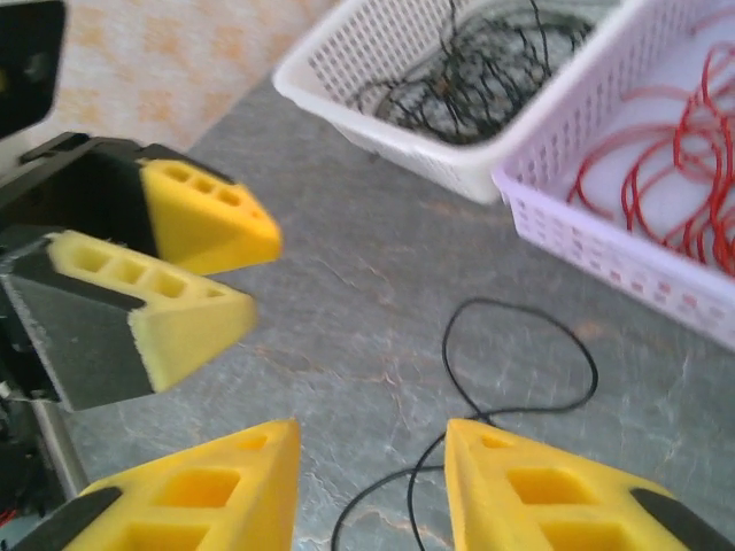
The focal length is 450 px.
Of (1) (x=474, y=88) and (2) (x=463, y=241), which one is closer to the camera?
(2) (x=463, y=241)

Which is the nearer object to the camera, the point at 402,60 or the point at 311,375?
the point at 311,375

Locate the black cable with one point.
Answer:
(519, 310)

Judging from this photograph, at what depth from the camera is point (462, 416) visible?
318 mm

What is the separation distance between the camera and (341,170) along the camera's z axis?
1.590 feet

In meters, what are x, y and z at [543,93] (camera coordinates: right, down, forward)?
(0.115, -0.120, 0.299)

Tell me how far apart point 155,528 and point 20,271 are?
3.84 inches

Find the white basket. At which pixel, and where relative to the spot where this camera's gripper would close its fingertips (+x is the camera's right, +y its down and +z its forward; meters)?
[402,144], offset (0.021, -0.127, 0.228)

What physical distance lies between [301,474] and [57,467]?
0.833 feet

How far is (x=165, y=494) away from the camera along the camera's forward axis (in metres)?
0.07

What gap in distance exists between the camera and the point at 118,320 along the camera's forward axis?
127mm

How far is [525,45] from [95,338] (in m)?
0.49

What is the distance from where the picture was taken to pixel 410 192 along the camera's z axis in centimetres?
43.7

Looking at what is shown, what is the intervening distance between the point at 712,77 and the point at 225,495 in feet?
1.57

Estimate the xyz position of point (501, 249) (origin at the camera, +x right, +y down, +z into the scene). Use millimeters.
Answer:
(107, -18, 372)

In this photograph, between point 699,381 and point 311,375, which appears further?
point 311,375

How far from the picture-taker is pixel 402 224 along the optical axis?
0.42 m

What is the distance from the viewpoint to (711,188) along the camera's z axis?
1.087ft

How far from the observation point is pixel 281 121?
1.863 feet
